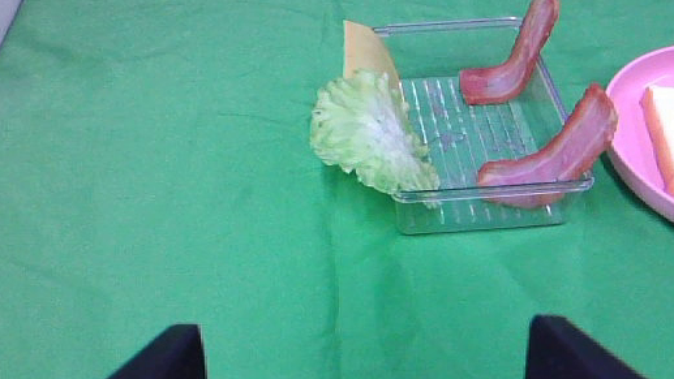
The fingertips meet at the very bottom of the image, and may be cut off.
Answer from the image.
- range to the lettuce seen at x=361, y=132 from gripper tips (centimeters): 32.5
